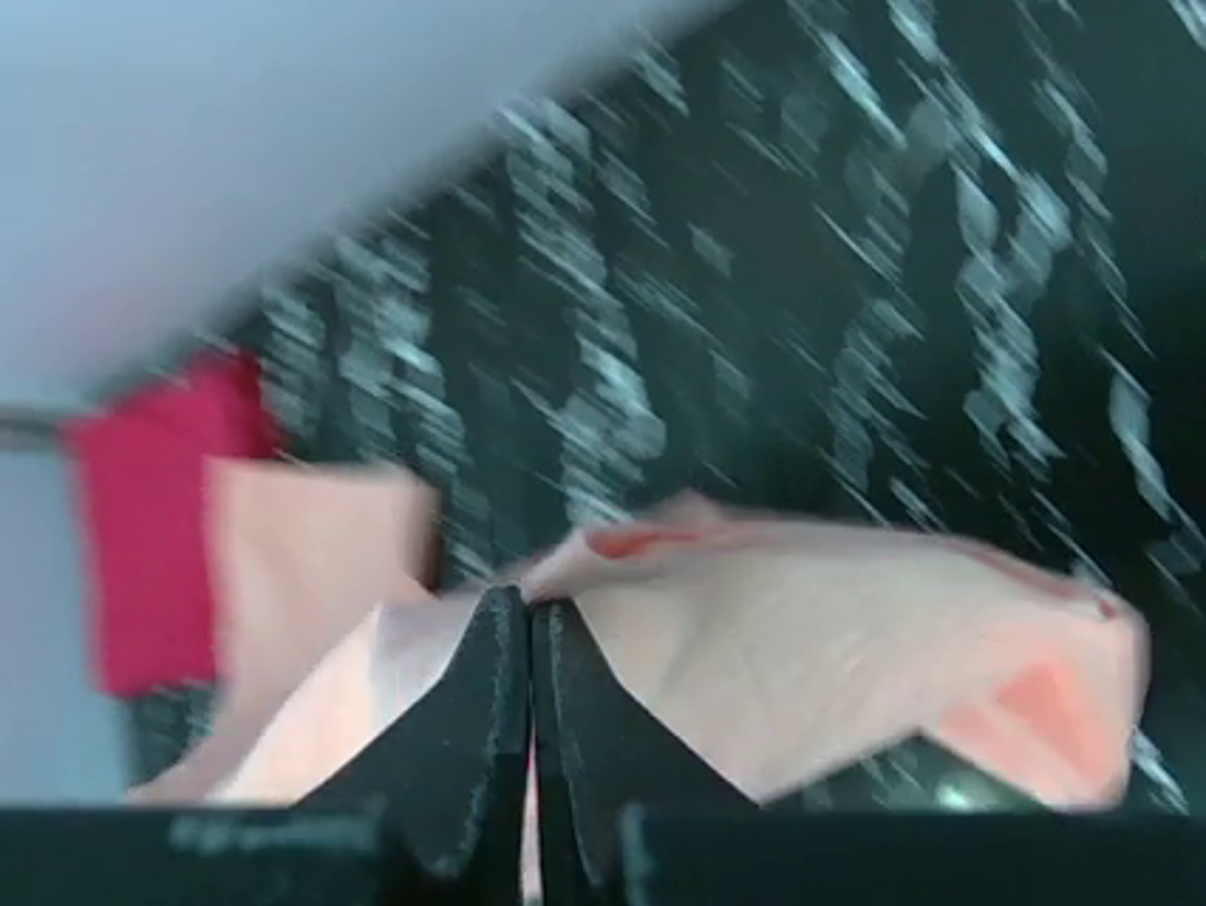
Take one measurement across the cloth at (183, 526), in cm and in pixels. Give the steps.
True size ≈ 22.1 cm
Edges: (164, 384), (205, 681)
Apparent size = √((205 − 164)² + (681 − 384)²) = 300 px
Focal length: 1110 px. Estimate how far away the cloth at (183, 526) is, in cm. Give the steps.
Distance = focal length × true size / apparent size = 1110 × 22.1 / 300 = 81.8 cm
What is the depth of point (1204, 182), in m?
0.420
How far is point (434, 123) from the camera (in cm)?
64.2
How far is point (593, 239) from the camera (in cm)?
61.0
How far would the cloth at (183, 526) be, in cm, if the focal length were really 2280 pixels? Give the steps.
Distance = focal length × true size / apparent size = 2280 × 22.1 / 300 = 168.0 cm
